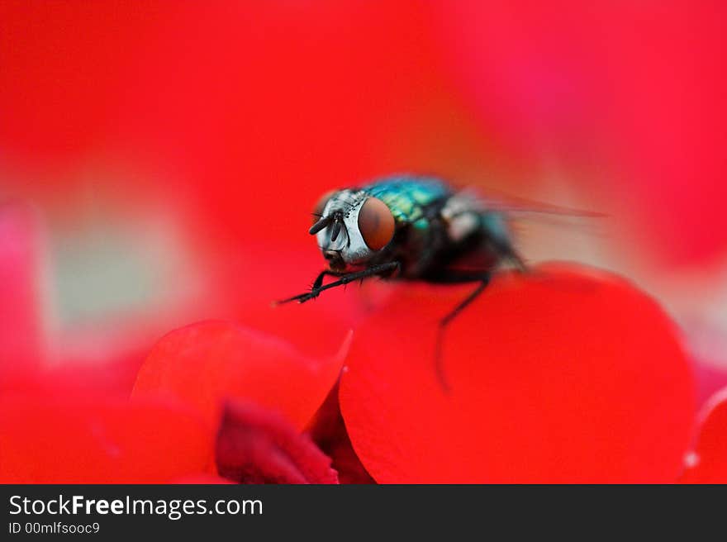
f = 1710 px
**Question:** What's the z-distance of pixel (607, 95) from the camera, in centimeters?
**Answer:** It's 7.8 cm away.

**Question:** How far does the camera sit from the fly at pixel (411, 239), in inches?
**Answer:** It's about 2.4 in away.

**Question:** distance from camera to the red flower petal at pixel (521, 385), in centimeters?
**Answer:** About 5.2 cm from the camera.

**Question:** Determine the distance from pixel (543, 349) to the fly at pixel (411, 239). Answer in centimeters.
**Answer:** Roughly 1.0 cm.

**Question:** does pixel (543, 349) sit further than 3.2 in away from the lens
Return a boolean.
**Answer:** false

